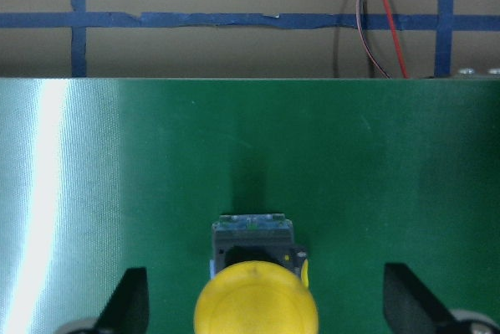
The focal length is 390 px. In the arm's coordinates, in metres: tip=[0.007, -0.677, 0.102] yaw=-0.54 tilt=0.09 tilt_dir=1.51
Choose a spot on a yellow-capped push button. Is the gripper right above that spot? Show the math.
Yellow-capped push button: pixel (257, 299)
Going straight down, the gripper lands at: (263, 276)
Offset right in the picture ≈ -0.003 m
Offset up in the picture ≈ 0.001 m
Picture right, in the arm's axes = (cos(yaw), sin(yaw)) = (cos(-0.54), sin(-0.54)) = (0.858, -0.514)
Picture up, in the arm's axes = (-sin(yaw), cos(yaw)) = (0.514, 0.858)
Move = offset right * picture right + offset up * picture up = -0.003 * (0.858, -0.514) + 0.001 * (0.514, 0.858) = (-0.002, 0.002) m
Target = tip + move = (0.007, -0.677) + (-0.002, 0.002) = (0.005, -0.675) m
Distance to move = sqrt((-0.002)^2 + 0.002^2) = 0.003 m
Lined up (within 0.02 m)? 0.003 < 0.02, so yes
